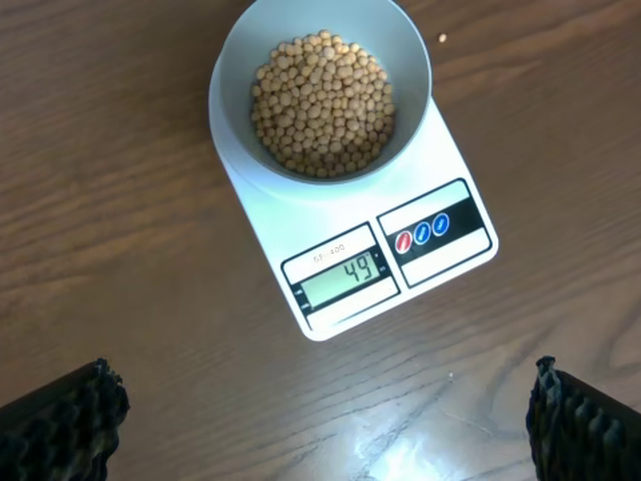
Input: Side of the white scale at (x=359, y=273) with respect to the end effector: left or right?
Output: Pretty sure it's right.
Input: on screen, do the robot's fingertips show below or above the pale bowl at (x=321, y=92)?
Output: The robot's fingertips appear below the pale bowl at (x=321, y=92) in the image.
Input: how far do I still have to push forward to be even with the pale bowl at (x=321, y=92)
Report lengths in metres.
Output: Approximately 0.209 m.
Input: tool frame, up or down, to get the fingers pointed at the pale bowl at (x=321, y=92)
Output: In the gripper frame, pointing straight at the pale bowl at (x=321, y=92) requires the gripper to move up.
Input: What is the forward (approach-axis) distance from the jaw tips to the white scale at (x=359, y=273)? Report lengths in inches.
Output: 7.4 in along the approach axis.
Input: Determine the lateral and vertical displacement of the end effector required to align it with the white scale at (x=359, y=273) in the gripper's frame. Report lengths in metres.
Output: It's 0.021 m right and 0.079 m down in the gripper's frame.
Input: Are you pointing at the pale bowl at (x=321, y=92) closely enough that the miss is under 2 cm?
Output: No.
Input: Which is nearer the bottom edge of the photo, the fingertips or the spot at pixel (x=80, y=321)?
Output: The fingertips are closer to the bottom edge than the spot at pixel (x=80, y=321).
